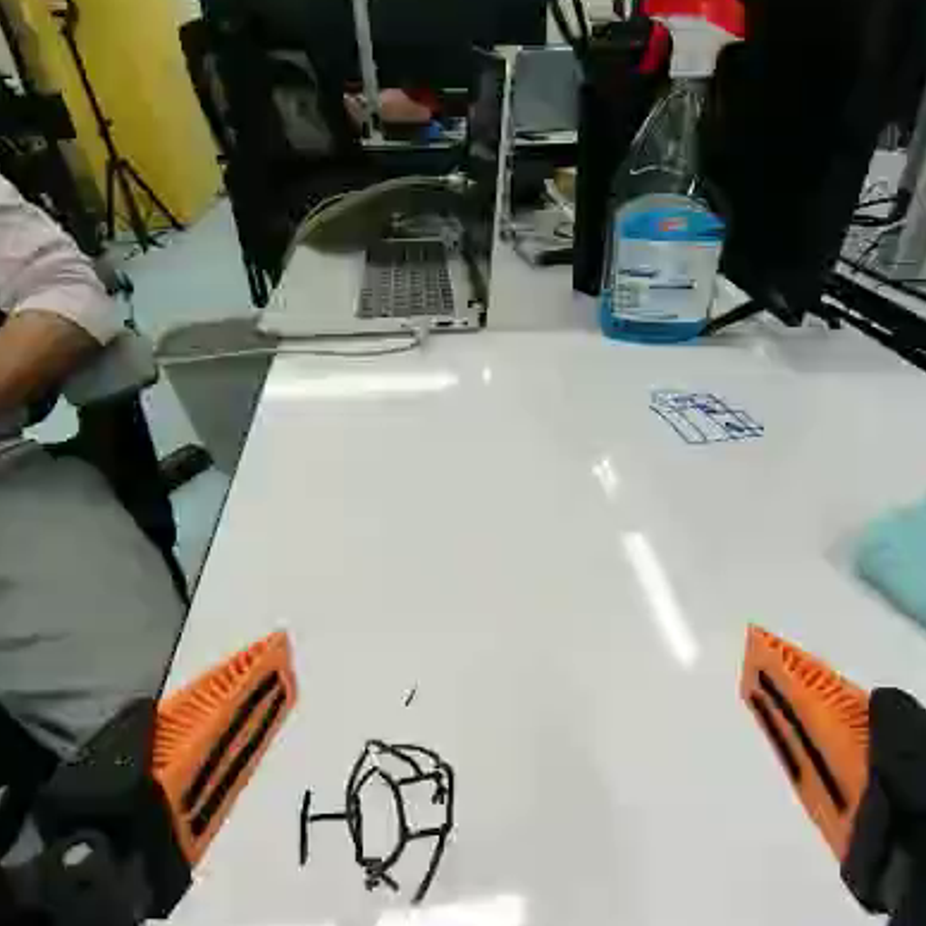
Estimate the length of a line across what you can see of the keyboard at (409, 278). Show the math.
Physical size ≈ 9.6 cm
Opposite edges: (364, 280), (450, 277)
Apparent size = √((450 − 364)² + (280 − 277)²) = 86 px
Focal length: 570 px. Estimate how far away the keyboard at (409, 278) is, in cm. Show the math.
Depth = focal length × physical size / apparent size = 570 × 9.6 / 86 = 63.6 cm
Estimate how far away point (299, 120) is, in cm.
108.5
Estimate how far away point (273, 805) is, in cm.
21.2
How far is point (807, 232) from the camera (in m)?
0.472
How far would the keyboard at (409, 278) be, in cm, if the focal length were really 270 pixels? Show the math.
Depth = focal length × physical size / apparent size = 270 × 9.6 / 86 = 30.1 cm
